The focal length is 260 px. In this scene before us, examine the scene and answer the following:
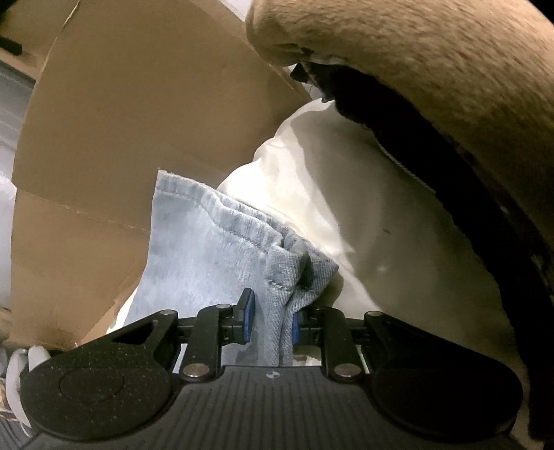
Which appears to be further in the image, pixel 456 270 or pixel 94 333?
pixel 94 333

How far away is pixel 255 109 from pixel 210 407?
0.204m

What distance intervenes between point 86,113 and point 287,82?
16.2 centimetres

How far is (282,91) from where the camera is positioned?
0.186m

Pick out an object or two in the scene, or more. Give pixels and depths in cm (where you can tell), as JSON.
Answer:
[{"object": "jeans", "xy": [208, 249], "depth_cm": 17.7}, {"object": "tan fuzzy blanket", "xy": [433, 59]}, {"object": "white sheet", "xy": [364, 215], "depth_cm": 13.2}]

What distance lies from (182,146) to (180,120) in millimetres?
26

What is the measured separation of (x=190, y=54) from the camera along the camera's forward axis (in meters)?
0.138

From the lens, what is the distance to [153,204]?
224 mm

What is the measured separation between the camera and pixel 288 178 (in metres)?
0.170

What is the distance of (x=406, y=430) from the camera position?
35mm

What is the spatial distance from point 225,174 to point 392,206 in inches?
6.37

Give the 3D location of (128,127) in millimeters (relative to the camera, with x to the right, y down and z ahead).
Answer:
(-116, -85, 165)

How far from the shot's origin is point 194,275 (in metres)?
0.187

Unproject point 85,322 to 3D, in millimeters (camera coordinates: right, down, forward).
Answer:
(-425, 195, 432)

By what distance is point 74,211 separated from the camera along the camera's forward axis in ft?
0.682

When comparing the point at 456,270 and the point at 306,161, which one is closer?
the point at 456,270

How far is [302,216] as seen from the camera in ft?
0.503

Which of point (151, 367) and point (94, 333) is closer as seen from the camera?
point (151, 367)
